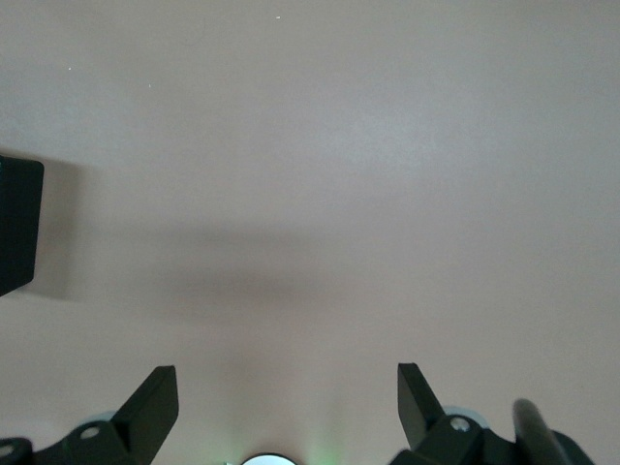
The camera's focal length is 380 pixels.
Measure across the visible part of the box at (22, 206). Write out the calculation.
True size ~ 22.0 cm
Endpoints: (22, 159), (22, 286)
Apparent size = 286 - 159 = 127 px
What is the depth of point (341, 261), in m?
0.657
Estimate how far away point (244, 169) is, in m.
0.640
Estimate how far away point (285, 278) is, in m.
0.665
